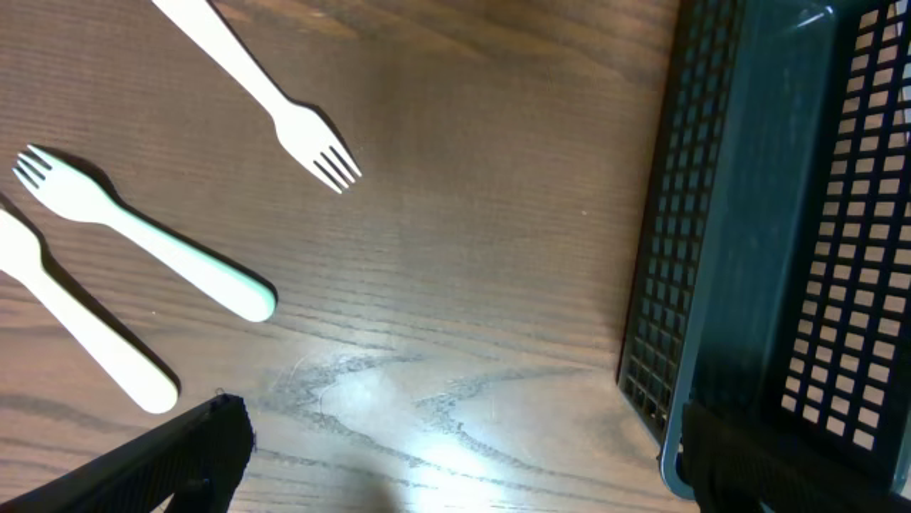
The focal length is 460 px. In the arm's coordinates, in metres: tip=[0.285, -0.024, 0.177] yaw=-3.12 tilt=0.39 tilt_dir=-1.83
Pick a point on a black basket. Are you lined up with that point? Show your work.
Black basket: pixel (770, 321)
Going straight down, the gripper lands at: (422, 287)
Offset right in the image ~ 0.229 m
Offset up in the image ~ -0.024 m
Image right, in the arm's axes = (cos(yaw), sin(yaw)) = (cos(-3.12), sin(-3.12)) = (-1.000, -0.022)
Image up, in the arm's axes = (-sin(yaw), cos(yaw)) = (0.022, -1.000)
Move = offset right * image right + offset up * image up = 0.229 * (-1.000, -0.022) + (-0.024) * (0.022, -1.000) = (-0.230, 0.019) m
Target = tip + move = (0.285, -0.024) + (-0.230, 0.019) = (0.055, -0.005) m
Distance to move = sqrt((-0.230)**2 + 0.019**2) = 0.231 m
Lined up (within 0.02 m)? 0.231 >= 0.02, so no
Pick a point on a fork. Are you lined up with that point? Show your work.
Fork: pixel (64, 190)
Going straight down, the gripper lands at: (422, 287)
Offset right in the image ~ -0.196 m
Offset up in the image ~ 0.055 m
Image right, in the arm's axes = (cos(yaw), sin(yaw)) = (cos(-3.12), sin(-3.12)) = (-1.000, -0.022)
Image up, in the arm's axes = (-sin(yaw), cos(yaw)) = (0.022, -1.000)
Move = offset right * image right + offset up * image up = -0.196 * (-1.000, -0.022) + 0.055 * (0.022, -1.000) = (0.197, -0.051) m
Target = tip + move = (0.285, -0.024) + (0.197, -0.051) = (0.482, -0.075) m
Distance to move = sqrt(0.197**2 + (-0.051)**2) = 0.203 m
Lined up (within 0.02 m)? 0.203 >= 0.02, so no
